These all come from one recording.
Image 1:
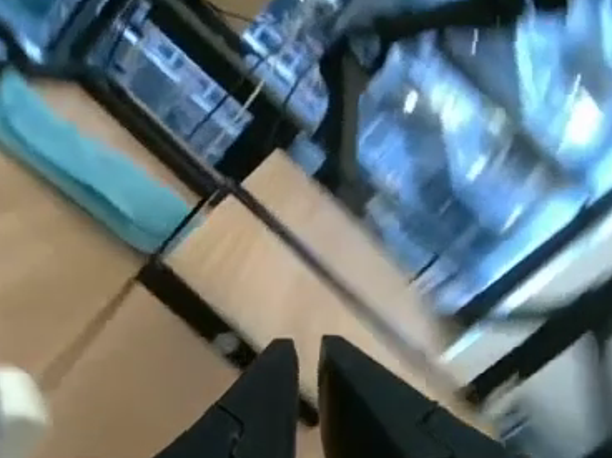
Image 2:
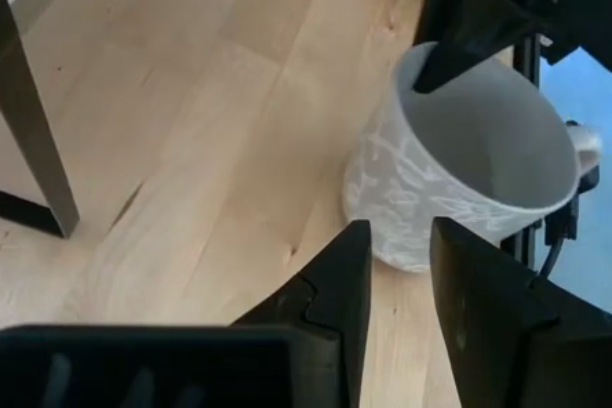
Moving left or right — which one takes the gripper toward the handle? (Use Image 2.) right
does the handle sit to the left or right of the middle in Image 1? left
